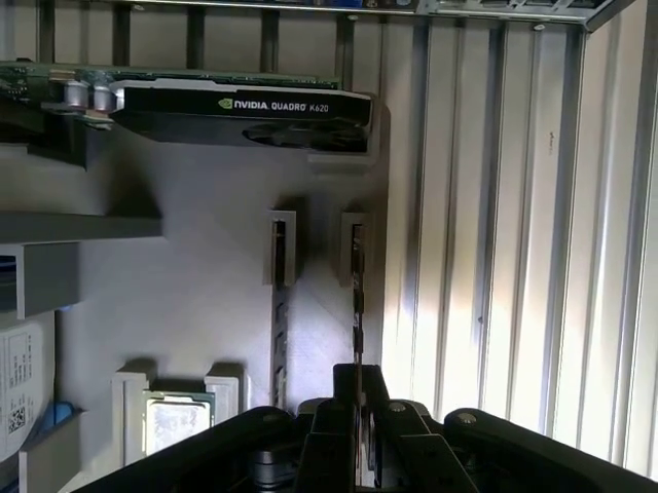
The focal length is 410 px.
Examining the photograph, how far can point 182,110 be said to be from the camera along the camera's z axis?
134 millimetres

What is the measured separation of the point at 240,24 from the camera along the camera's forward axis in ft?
0.681

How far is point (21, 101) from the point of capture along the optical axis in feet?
0.533

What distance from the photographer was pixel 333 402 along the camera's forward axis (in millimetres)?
122

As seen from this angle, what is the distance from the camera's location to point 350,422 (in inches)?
4.20

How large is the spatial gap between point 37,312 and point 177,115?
0.120 meters

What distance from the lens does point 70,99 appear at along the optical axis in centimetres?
14.0

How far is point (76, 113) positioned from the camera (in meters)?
0.154

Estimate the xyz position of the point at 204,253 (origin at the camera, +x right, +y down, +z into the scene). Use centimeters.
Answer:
(-6.5, 0.1, 21.1)

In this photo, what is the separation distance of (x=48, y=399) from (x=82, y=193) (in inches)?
4.22

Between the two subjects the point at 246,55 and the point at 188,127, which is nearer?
the point at 188,127

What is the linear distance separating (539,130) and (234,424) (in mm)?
201

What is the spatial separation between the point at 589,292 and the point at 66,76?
0.255 meters

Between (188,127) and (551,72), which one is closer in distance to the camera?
(188,127)

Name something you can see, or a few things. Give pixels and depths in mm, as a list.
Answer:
- chip (279, 329): 199 mm

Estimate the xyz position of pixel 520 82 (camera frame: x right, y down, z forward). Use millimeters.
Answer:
(98, -87, 207)

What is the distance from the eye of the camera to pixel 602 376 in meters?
0.220
